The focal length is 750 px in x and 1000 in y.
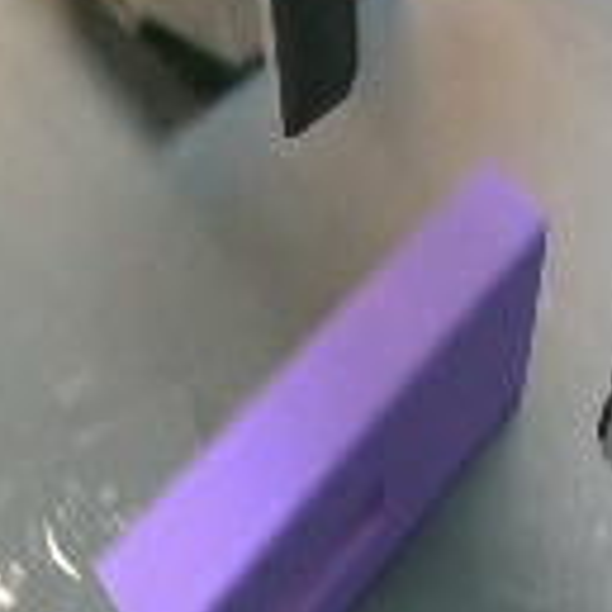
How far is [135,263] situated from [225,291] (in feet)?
0.097

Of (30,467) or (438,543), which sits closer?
(438,543)

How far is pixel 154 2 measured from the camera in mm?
243

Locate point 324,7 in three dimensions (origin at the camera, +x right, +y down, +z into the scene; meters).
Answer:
(0.005, -0.048, 0.167)

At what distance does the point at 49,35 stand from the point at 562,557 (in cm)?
22.4

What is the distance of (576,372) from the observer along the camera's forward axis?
194mm

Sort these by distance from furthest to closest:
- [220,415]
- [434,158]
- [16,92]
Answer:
[16,92]
[434,158]
[220,415]

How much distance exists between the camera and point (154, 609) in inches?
4.97

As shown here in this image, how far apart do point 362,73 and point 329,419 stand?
0.464 feet

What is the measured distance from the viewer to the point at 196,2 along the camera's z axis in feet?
0.897

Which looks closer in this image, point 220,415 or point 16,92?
point 220,415

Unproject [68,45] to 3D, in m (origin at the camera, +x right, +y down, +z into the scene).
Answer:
(-0.082, -0.069, 0.283)

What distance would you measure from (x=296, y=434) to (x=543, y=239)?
0.201 ft

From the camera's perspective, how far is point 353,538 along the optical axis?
0.161m

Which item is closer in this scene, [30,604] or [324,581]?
[324,581]

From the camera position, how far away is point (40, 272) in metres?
0.236

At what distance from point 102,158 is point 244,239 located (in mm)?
56

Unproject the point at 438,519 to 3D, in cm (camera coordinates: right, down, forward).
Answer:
(3.3, 4.0, 18.1)

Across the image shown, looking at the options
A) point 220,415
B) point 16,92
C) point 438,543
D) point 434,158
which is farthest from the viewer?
point 16,92

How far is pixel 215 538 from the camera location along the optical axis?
0.130 metres

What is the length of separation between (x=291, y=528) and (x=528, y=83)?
161 mm

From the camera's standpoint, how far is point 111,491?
0.650 feet

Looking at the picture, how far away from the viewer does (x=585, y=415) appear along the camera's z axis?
188 millimetres
